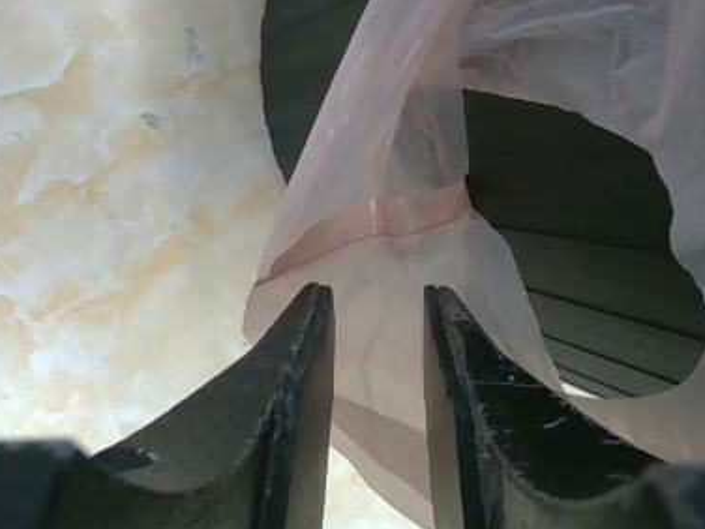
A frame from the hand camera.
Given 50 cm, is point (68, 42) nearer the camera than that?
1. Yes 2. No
1.

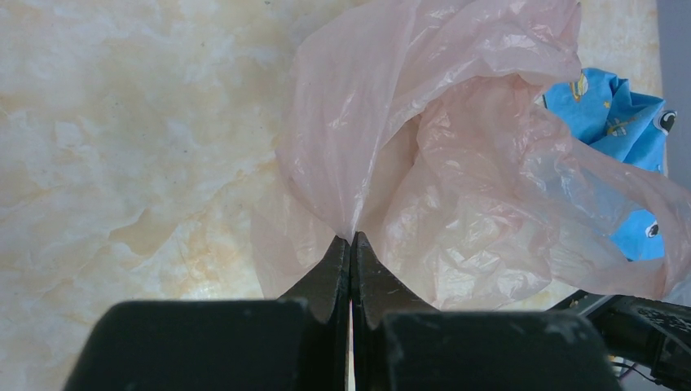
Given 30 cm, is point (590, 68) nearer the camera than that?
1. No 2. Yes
1.

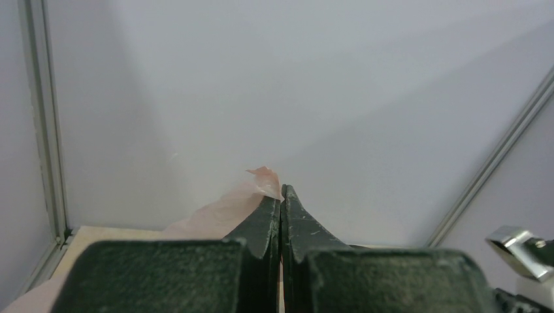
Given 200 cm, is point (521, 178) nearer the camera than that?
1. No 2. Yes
2.

